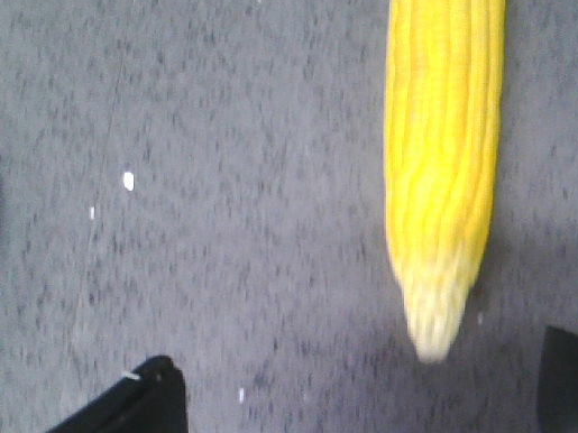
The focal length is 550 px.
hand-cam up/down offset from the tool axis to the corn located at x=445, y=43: Up by 0.067 m.
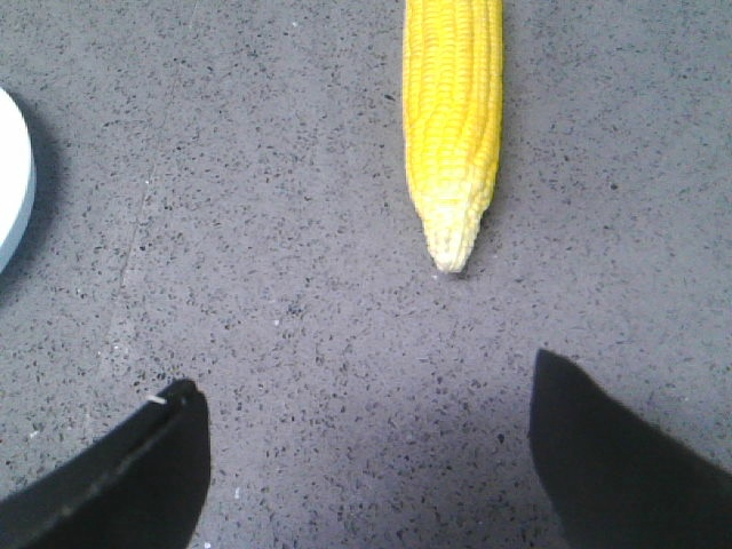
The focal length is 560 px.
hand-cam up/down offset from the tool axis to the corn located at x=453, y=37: Up by 0.076 m.
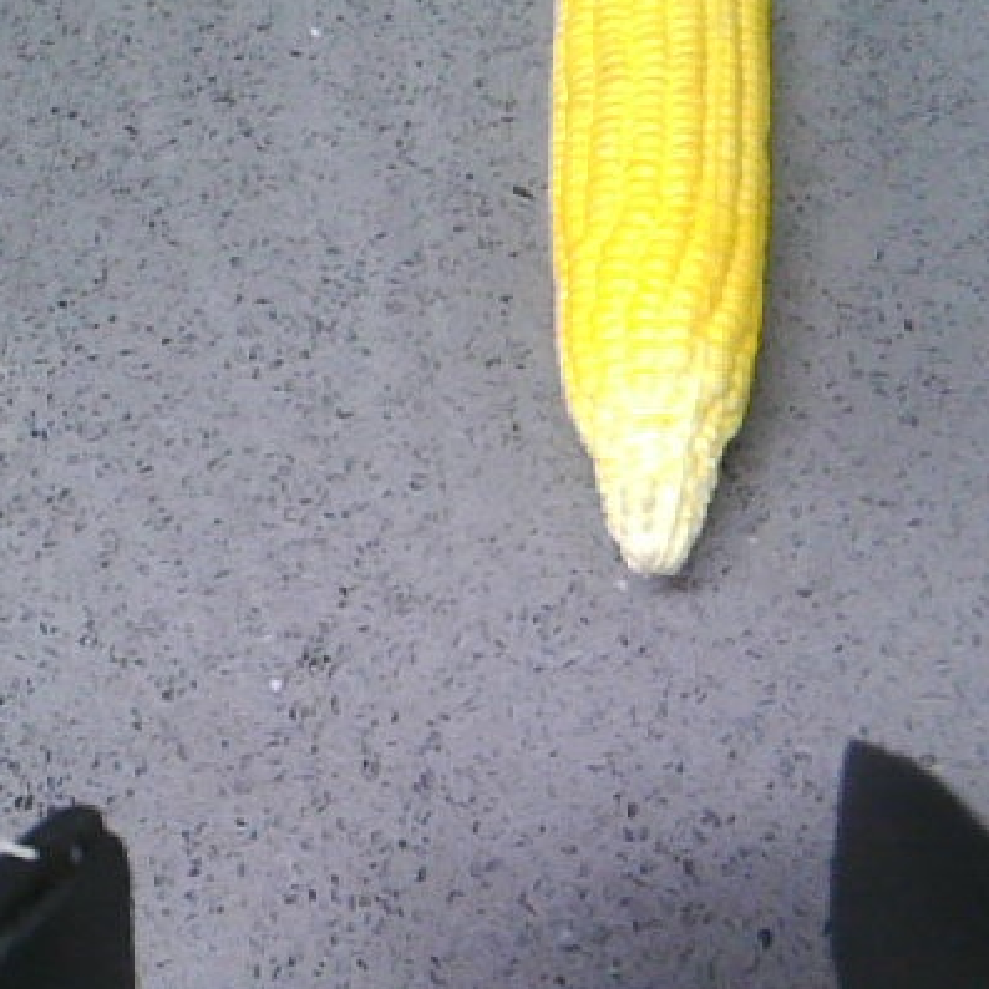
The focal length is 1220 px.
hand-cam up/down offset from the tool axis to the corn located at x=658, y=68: Up by 0.075 m.
